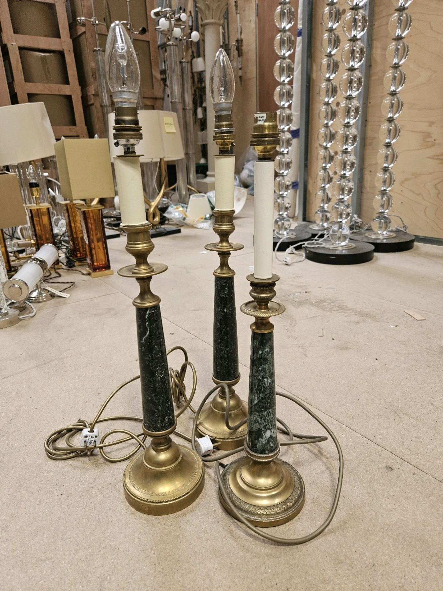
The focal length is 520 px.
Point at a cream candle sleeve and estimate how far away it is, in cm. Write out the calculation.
Pixel: (263, 219)
Edges: (262, 278), (263, 161)
Apparent span = √((263 - 262)² + (278 - 161)²) = 117 px
Real span ≈ 12.8 cm
Depth = focal length · real span / apparent span = 520 · 12.8 / 117 = 56.9 cm
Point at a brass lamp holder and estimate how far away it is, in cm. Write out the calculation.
Pixel: (260, 470)
Edges: (260, 280), (264, 526)
Apparent span = √((264 - 260)² + (526 - 280)²) = 246 px
Real span ≈ 29.9 cm
Depth = focal length · real span / apparent span = 520 · 29.9 / 246 = 63.2 cm
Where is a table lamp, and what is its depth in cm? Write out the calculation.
Pixel: (87, 188)
Edges: (78, 139), (98, 276)
Apparent span = √((98 - 78)² + (276 - 139)²) = 138 px
Real span ≈ 39.2 cm
Depth = focal length · real span / apparent span = 520 · 39.2 / 138 = 147.7 cm
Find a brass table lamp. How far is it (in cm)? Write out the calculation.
Pixel: (162, 457)
Edges: (116, 25), (166, 510)
Apparent span = √((166 - 116)² + (510 - 25)²) = 488 px
Real span ≈ 58.7 cm
Depth = focal length · real span / apparent span = 520 · 58.7 / 488 = 62.5 cm
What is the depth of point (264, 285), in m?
0.563
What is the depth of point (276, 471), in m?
0.640
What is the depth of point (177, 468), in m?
0.666
